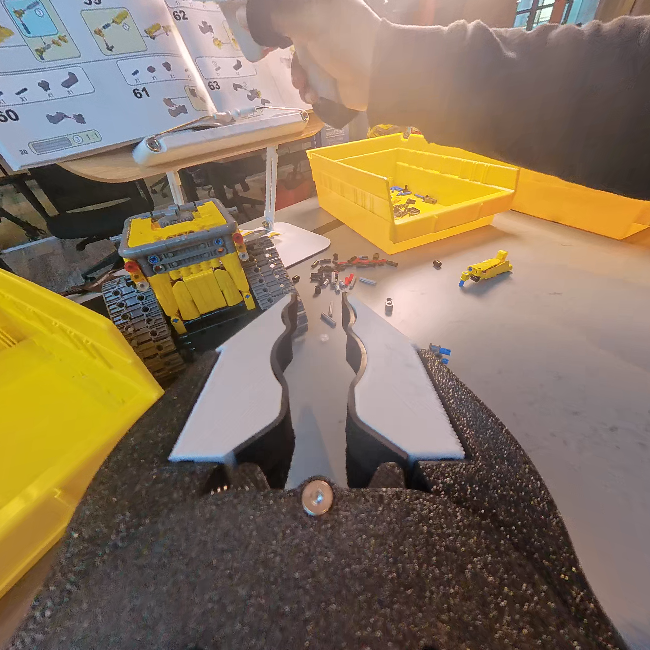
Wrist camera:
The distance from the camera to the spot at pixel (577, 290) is 29.0 cm.
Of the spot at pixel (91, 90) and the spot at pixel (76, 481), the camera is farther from the spot at pixel (91, 90).
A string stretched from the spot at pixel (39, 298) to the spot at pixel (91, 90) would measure 17.5 cm.
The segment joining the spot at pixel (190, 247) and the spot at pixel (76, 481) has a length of 16.1 cm.
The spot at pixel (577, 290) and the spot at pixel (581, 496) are 22.7 cm apart.
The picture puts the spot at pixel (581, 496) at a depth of 15.4 cm.
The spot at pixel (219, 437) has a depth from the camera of 6.7 cm.
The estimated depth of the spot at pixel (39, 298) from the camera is 19.6 cm.
